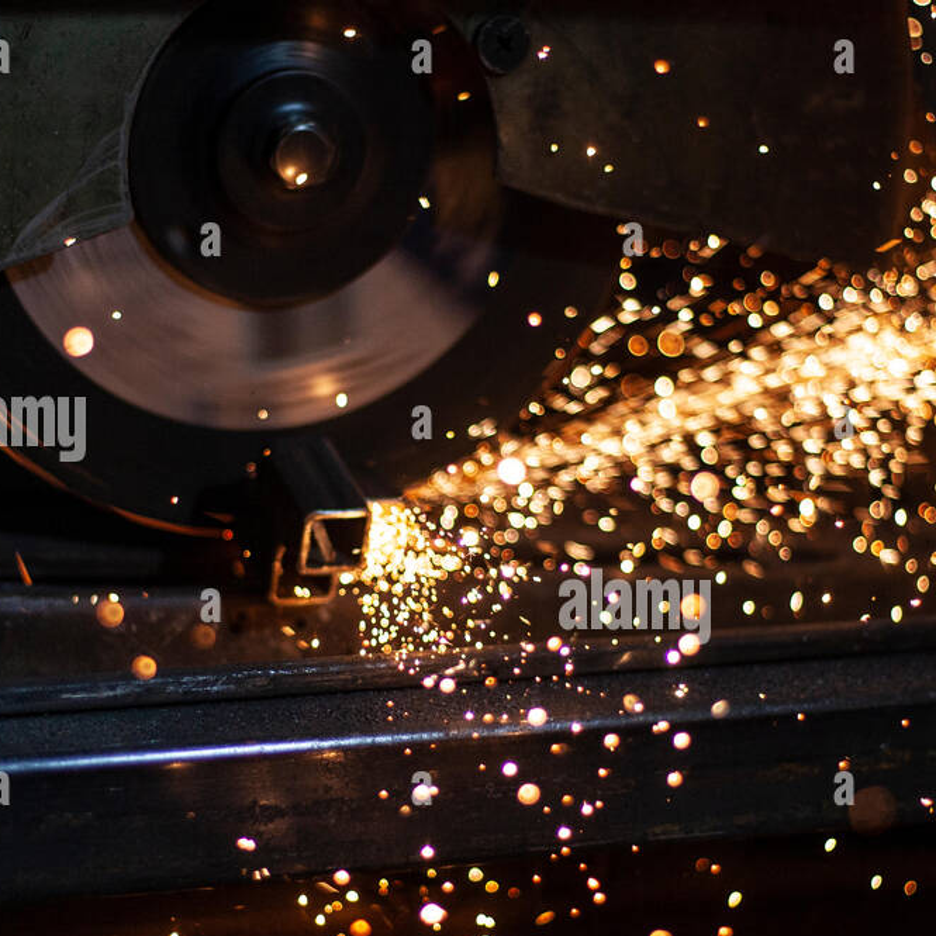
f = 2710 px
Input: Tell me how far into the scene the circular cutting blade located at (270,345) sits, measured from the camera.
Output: 128.4 cm
